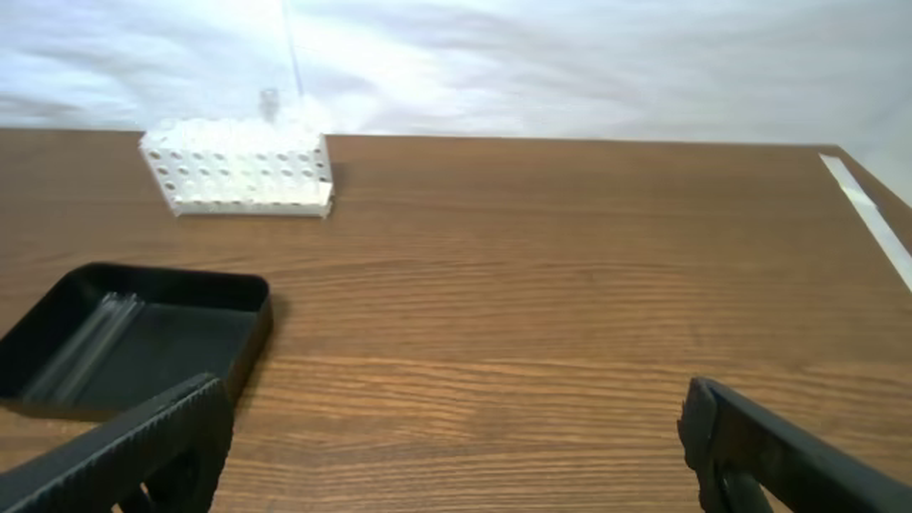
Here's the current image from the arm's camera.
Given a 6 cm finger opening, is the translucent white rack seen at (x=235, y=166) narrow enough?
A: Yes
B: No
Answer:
B
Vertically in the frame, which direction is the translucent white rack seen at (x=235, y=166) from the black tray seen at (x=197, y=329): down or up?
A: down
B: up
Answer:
B
